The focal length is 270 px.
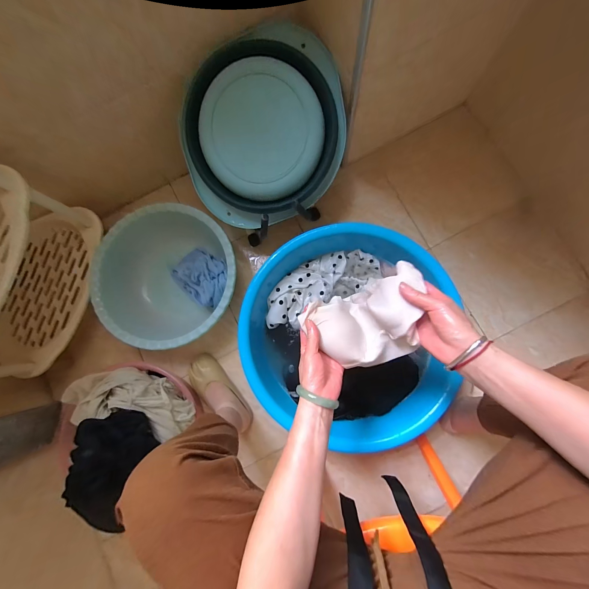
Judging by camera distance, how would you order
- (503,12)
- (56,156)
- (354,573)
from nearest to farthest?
(354,573)
(503,12)
(56,156)

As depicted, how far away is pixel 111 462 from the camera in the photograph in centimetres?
51.9

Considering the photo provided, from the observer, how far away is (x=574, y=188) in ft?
2.025

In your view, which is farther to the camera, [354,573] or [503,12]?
[503,12]

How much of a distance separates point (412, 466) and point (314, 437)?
0.501m

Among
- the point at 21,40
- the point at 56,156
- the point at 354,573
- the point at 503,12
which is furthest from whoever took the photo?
the point at 56,156

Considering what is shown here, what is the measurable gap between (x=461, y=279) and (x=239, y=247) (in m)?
0.646

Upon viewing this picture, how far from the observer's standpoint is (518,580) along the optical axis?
1.025 feet

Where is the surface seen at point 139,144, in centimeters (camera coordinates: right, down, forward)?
(-42.1, -40.9, 72.7)

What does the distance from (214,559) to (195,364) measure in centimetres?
50.7

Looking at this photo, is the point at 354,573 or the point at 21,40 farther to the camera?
the point at 21,40

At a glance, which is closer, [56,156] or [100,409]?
[100,409]

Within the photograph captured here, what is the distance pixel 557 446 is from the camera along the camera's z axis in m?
0.278

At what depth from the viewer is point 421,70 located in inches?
22.24

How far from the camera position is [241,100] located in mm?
560

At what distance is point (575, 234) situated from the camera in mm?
657

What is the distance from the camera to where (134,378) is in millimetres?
612

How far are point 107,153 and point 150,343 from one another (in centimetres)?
52.0

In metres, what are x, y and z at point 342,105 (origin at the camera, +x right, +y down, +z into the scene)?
(0.105, -0.414, 0.583)

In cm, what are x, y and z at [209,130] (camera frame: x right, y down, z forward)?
(-18.5, -35.9, 58.5)

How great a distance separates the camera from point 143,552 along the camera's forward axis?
27.0 cm

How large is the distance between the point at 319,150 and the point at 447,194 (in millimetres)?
400

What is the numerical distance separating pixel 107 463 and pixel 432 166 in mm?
1029
